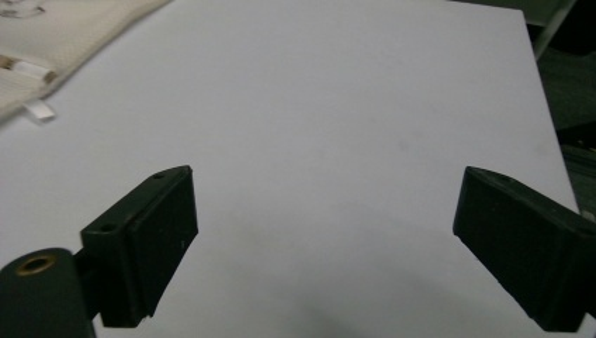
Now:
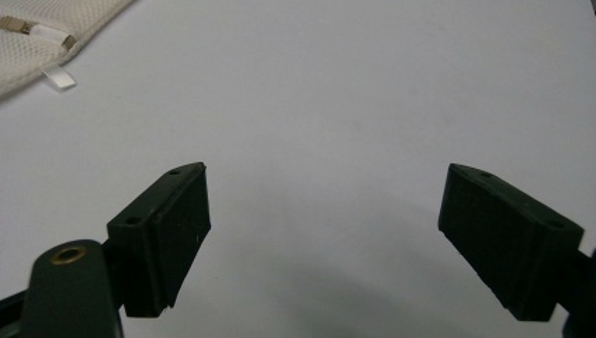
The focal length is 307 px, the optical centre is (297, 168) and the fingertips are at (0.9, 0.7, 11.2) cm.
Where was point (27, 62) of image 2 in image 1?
[8, 95]
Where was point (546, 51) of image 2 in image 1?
[494, 81]
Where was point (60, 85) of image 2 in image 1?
[39, 116]
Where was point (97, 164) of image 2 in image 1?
[75, 194]
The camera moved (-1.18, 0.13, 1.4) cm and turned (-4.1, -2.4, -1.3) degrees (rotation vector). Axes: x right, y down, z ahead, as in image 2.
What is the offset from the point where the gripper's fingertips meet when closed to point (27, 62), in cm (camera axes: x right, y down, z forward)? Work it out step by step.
Same point in image 1: (8, 95)
Lens distortion: small
Corrected for the turn = (8, 95) rotated by (4.1, 2.4, 1.3) degrees = (28, 68)
Parallax in y = 68 - 62 = 6 px, too small to triangulate
Depth ≈ 22.3 cm
Right of the camera ≈ -19.8 cm
Down from the camera ≈ -7.8 cm
Offset = (right, down, depth) - fingertips = (-19.8, -7.8, 22.3) - (0.9, 0.7, 11.2) = (-20.7, -8.5, 11.1) cm
Between the fingers? no
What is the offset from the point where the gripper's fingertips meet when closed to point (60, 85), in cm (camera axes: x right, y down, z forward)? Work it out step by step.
Same point in image 1: (39, 116)
Lens distortion: small
Corrected for the turn = (39, 116) rotated by (4.1, 2.4, 1.3) degrees = (58, 90)
Parallax in y = 90 - 85 = 5 px, too small to triangulate
Depth ≈ 20.8 cm
Right of the camera ≈ -16.3 cm
Down from the camera ≈ -5.7 cm
Offset = (right, down, depth) - fingertips = (-16.3, -5.7, 20.8) - (0.9, 0.7, 11.2) = (-17.2, -6.4, 9.6) cm
Between the fingers? no
